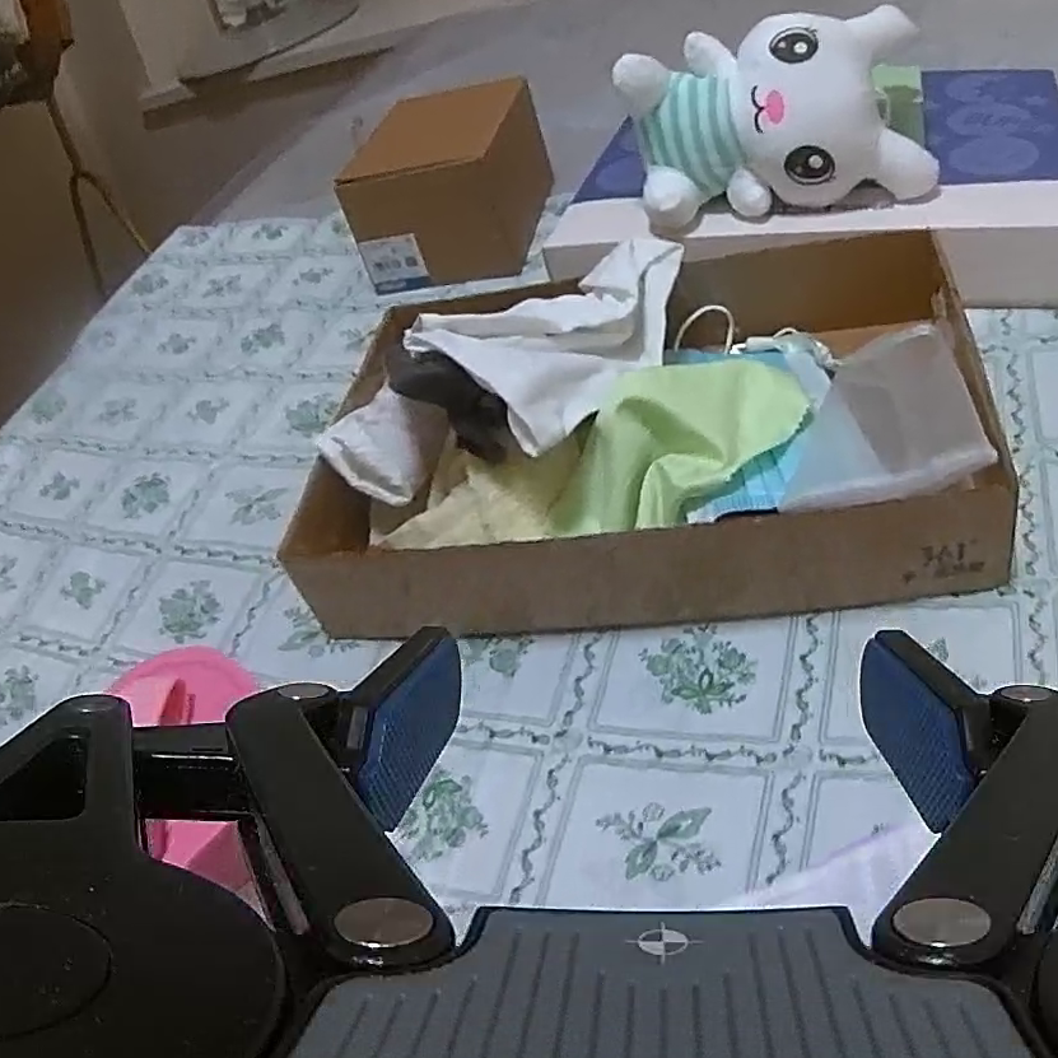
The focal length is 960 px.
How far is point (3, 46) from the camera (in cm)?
96.0
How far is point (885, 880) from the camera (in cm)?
24.3
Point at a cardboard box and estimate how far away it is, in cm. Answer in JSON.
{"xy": [857, 289], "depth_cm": 55.1}
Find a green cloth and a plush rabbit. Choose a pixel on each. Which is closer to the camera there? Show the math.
Green cloth: pixel (674, 432), depth ≈ 43.4 cm
Plush rabbit: pixel (773, 122), depth ≈ 54.0 cm
Compare the depths: 43.4 < 54.0
Closer: green cloth
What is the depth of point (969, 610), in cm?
40.1
